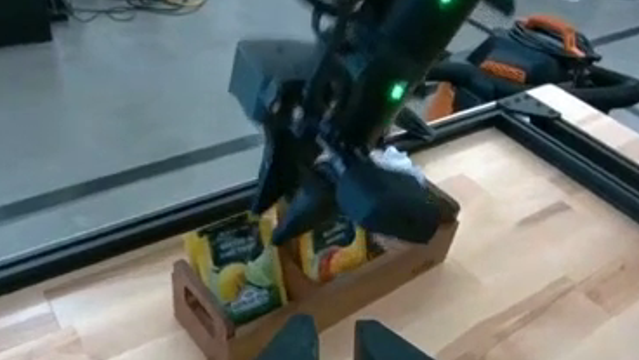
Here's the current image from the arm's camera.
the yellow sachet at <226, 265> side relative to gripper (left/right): Left
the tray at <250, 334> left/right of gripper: Left
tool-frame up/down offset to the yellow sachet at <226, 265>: Down 0.104 m
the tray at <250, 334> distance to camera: 0.393 m
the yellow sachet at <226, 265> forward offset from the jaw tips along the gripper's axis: 0.295 m
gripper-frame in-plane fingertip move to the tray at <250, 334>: Left 0.039 m, then down 0.138 m
